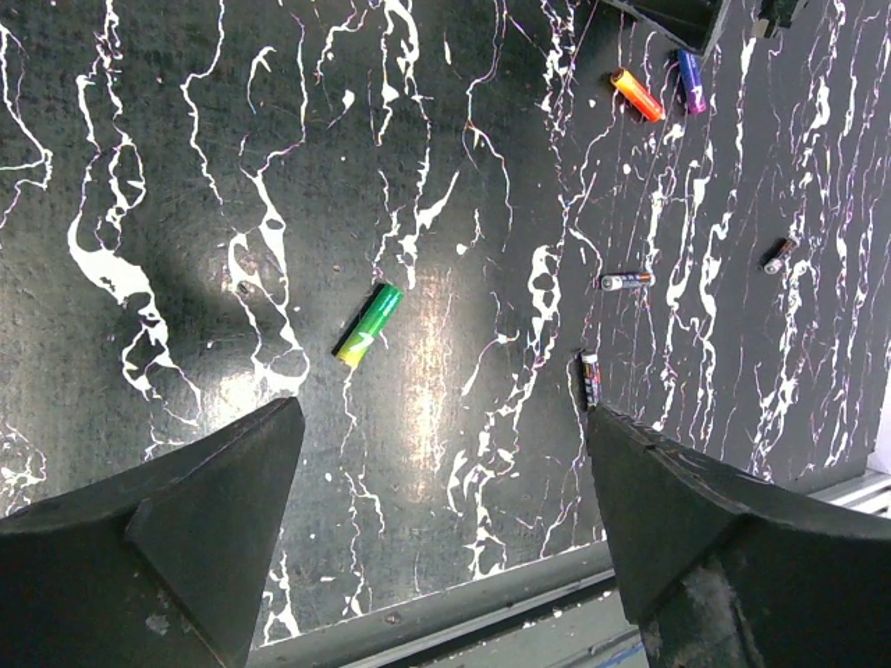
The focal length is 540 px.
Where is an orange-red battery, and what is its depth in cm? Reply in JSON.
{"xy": [629, 86], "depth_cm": 32.3}
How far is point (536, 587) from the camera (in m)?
0.366
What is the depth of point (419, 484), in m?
0.294
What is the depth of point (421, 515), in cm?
29.7
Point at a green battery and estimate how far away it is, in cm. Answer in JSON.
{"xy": [354, 348], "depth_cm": 25.1}
